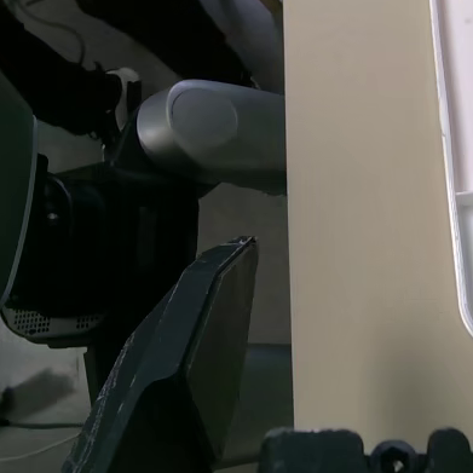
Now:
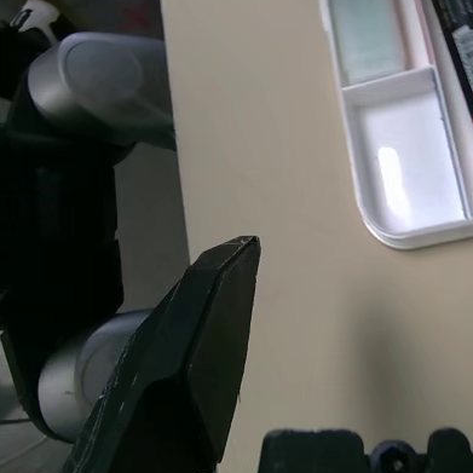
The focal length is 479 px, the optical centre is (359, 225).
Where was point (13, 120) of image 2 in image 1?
[120, 158]
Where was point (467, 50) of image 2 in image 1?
out of view
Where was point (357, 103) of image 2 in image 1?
[465, 204]
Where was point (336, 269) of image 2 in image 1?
[432, 362]
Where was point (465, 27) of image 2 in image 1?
out of view
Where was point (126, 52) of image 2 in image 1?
[225, 100]
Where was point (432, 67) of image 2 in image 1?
out of view
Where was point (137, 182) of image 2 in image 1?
hidden
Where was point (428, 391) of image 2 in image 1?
out of view
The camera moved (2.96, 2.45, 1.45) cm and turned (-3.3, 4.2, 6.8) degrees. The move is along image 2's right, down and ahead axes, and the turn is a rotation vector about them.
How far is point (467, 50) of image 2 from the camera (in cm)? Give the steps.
Match in image 1: out of view, so can't triangulate
Depth ≈ 17.5 cm
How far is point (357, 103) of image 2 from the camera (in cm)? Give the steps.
Match in image 1: (465, 204)
Lens distortion: small
Without the rotation = (465, 204) rotated by (3.3, -4.2, -6.8) degrees = (424, 167)
Disparity in x = 424 - 357 = 67 px
Pixels from centre = 424 - 359 = 65 px
Depth = (focal length × move right - pixels from centre × move ahead) / disparity = (479 × 2.96 - 65 × 1.45) / 67 = (1417.84 - 94.25) / 67 = 1323.59 / 67 = 19.8 cm
